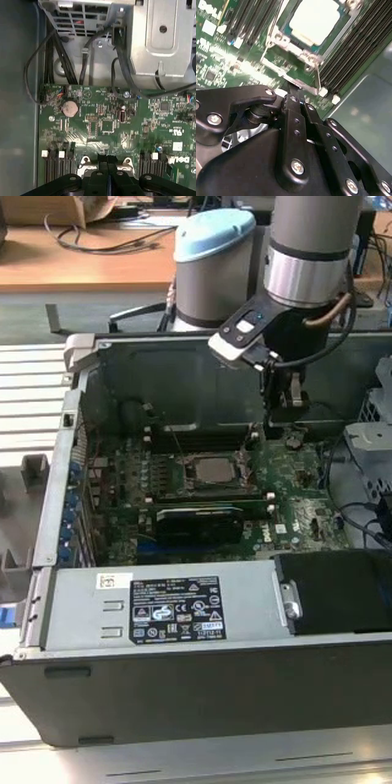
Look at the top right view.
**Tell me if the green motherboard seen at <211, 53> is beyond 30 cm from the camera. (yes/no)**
No.

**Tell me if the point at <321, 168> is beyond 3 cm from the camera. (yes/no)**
Yes.

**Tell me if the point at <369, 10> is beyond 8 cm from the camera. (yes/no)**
Yes.

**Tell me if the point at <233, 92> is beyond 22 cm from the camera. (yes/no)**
No.

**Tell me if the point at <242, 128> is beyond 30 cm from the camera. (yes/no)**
No.

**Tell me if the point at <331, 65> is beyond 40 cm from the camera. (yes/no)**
No.

